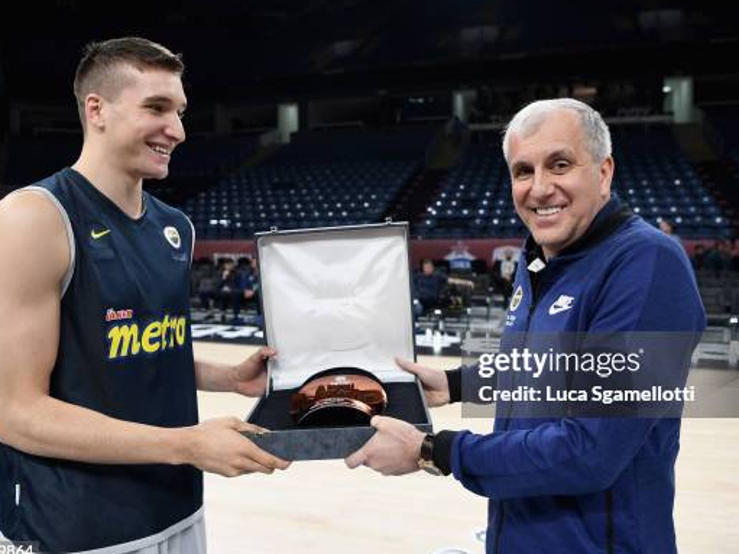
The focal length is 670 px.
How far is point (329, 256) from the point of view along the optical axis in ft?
7.90

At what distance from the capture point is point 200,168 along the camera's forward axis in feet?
72.6

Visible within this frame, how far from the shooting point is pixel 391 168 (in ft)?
61.3

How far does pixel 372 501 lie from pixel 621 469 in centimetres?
256

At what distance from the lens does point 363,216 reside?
601 inches

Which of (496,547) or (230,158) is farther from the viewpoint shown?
(230,158)

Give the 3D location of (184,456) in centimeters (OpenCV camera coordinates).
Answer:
(-38, 37, 138)

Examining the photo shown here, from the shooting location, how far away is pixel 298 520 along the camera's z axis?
134 inches

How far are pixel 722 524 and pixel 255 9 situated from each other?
23.3m

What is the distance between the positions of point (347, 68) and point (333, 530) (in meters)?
20.5

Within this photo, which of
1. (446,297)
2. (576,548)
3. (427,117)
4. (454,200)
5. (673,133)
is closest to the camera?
(576,548)

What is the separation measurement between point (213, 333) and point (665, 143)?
13.9 metres

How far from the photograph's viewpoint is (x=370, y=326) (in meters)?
2.38

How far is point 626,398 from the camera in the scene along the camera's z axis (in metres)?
1.28

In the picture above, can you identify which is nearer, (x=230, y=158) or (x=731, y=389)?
(x=731, y=389)

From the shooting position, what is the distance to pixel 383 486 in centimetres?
385

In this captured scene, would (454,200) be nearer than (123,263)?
No

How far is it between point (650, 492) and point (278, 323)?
1377mm

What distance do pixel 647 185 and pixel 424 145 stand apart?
749cm

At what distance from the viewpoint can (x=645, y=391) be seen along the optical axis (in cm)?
128

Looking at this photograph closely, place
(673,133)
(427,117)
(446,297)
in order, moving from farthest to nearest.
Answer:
(427,117) > (673,133) > (446,297)

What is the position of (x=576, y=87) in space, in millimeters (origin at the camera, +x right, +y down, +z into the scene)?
(7352, -6732, 23611)

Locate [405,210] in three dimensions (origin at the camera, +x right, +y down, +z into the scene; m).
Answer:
(0.93, -1.70, 17.08)
